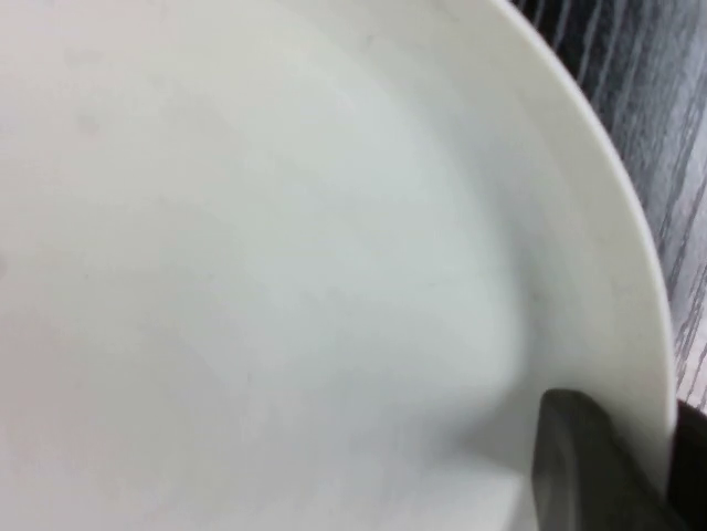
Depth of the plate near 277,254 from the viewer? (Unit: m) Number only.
0.114
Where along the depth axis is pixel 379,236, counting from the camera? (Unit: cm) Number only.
11.2
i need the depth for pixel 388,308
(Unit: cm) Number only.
11.5
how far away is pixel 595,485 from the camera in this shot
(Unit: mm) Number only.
81
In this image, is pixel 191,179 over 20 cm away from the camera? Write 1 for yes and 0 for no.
0
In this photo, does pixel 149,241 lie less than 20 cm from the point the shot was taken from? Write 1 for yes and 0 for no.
1
